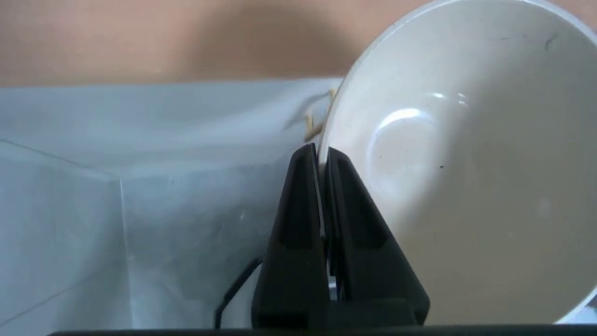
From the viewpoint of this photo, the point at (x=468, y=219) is 0.179m away.
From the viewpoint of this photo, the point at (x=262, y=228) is 0.942m away.
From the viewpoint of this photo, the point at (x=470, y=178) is 0.183m away.
